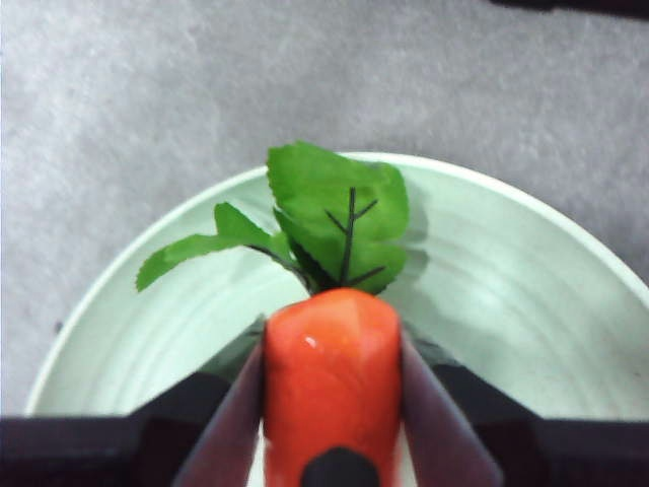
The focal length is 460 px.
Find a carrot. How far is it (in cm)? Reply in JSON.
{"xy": [332, 345], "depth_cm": 10.7}
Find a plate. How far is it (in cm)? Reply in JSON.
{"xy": [505, 283], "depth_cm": 14.4}
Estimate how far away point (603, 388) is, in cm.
12.6
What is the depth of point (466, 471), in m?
0.071
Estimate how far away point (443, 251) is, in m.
0.153
